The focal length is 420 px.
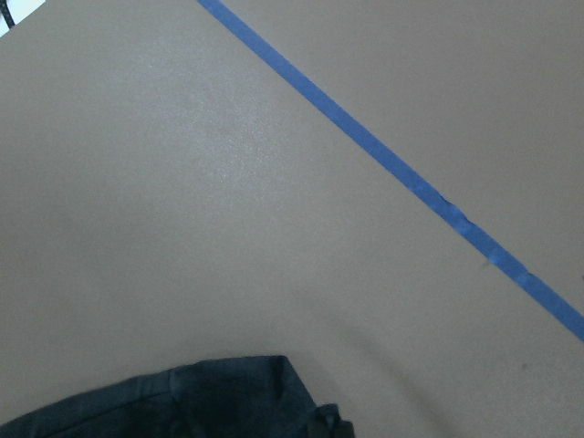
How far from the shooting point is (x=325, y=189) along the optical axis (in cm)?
23.3

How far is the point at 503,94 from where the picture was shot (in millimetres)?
241

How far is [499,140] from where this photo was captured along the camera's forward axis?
0.234 meters

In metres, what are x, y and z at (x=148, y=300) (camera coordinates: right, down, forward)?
(-0.076, 0.044, 0.222)

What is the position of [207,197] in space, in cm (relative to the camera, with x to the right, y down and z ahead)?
(-4.8, -1.1, 23.5)

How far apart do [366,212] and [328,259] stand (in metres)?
0.033

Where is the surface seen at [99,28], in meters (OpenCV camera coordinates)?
(-0.124, -0.121, 0.269)

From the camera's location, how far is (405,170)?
0.763 feet

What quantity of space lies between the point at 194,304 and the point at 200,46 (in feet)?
0.514

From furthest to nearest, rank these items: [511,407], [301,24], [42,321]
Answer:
[301,24], [42,321], [511,407]

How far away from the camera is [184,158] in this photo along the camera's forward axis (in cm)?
24.2

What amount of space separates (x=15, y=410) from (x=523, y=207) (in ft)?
0.917

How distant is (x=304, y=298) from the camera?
0.218m

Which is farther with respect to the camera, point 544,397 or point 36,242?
point 36,242

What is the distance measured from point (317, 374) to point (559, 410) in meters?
0.115

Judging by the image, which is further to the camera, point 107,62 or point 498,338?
point 107,62

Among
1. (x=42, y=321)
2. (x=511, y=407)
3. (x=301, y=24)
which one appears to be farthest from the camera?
(x=301, y=24)

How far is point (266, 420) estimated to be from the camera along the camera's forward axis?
198 mm

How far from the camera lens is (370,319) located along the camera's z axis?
213mm

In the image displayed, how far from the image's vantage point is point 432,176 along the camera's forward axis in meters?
0.231

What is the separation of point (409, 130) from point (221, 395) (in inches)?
6.74

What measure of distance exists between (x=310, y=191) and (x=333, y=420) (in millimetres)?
116

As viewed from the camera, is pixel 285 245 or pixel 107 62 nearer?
pixel 285 245
